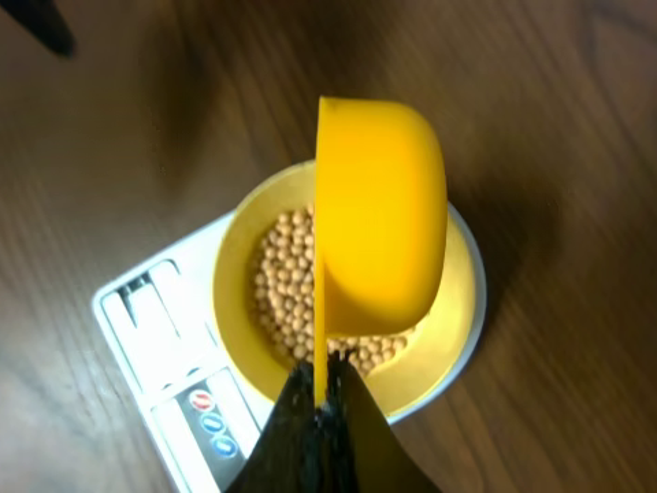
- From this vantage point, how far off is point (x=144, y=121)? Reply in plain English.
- About 29.0 cm from the camera.
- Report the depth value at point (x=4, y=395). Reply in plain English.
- Estimated at 27.3 cm.
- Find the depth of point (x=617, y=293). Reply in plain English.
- Depth: 28.2 cm.
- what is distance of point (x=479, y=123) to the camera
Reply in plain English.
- The camera is 29.4 cm from point (x=479, y=123).
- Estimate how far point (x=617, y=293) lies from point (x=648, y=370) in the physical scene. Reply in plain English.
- Best guess: 4.8 cm.
